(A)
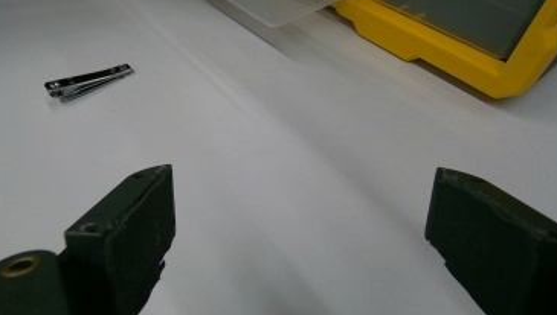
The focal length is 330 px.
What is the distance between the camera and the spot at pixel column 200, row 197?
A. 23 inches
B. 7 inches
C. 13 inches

B

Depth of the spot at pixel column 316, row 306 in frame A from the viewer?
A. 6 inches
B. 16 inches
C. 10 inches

A

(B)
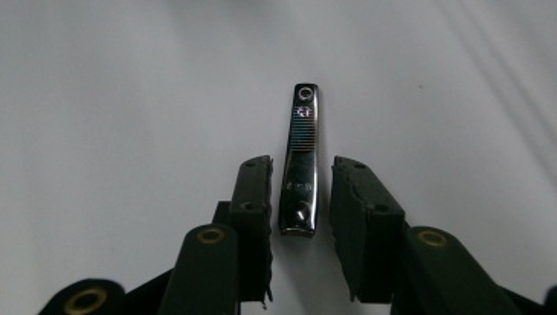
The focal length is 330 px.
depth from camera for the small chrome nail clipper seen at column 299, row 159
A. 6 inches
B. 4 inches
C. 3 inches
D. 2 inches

B

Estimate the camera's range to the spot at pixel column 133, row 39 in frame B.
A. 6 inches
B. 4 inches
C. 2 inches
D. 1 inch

A

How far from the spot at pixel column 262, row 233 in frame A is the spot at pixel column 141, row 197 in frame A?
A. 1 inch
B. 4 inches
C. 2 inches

B

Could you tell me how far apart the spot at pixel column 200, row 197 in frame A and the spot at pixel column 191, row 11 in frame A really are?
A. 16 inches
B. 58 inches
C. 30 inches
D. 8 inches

D

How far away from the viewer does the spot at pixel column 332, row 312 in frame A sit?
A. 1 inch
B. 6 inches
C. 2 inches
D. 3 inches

B

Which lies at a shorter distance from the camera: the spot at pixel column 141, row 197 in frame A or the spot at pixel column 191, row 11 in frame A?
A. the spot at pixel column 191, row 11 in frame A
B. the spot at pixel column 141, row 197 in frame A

B

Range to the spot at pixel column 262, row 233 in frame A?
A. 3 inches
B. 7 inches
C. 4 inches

B

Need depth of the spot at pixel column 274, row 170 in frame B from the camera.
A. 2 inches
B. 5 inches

B

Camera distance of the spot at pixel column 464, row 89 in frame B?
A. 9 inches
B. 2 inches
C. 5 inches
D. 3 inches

C

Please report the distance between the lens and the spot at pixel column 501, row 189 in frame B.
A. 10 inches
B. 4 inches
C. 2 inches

B

